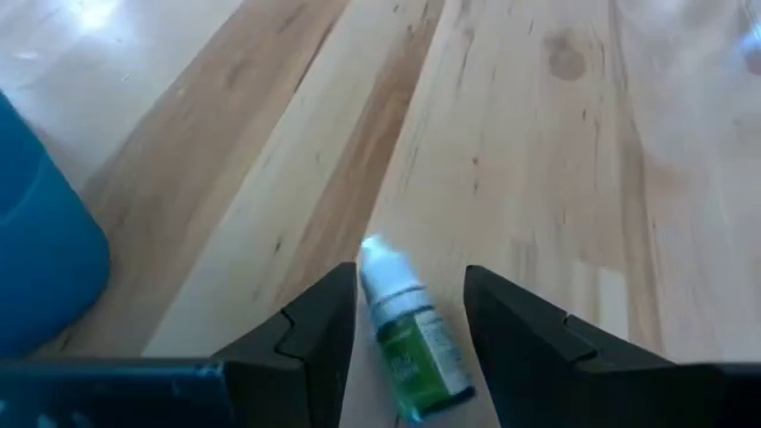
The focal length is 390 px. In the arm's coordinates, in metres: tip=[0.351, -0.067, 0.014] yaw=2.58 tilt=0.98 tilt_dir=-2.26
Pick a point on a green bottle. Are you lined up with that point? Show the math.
Green bottle: at (409, 345)
Where the gripper would land, going straight down: (418, 284)
Offset right in the picture ≈ -0.004 m
Offset up in the picture ≈ -0.019 m
Picture right, in the arm's axes = (cos(yaw), sin(yaw)) = (cos(2.58), sin(2.58)) = (-0.846, 0.533)
Picture up, in the arm's axes = (-sin(yaw), cos(yaw)) = (-0.533, -0.846)
Move = offset right × picture right + offset up × picture up = -0.004 × (-0.846, 0.533) + (-0.019) × (-0.533, -0.846) = (0.014, 0.014) m
New position = tip + move = (0.351, -0.067) + (0.014, 0.014) = (0.365, -0.053) m
Length of the move = √(0.014² + 0.014²) = 0.01980 m
Lined up (within 0.02 m)? 0.01980 < 0.02, so yes
